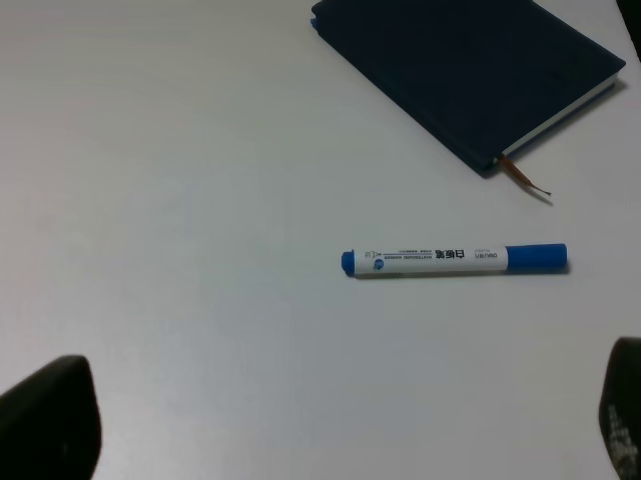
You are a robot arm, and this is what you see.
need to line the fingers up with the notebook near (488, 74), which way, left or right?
I'd say right.
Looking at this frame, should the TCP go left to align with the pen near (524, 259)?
No.
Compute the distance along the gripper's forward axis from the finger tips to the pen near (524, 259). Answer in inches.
9.8 inches ahead.
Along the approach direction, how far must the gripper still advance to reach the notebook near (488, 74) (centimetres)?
Roughly 38.2 centimetres ahead of the tips.
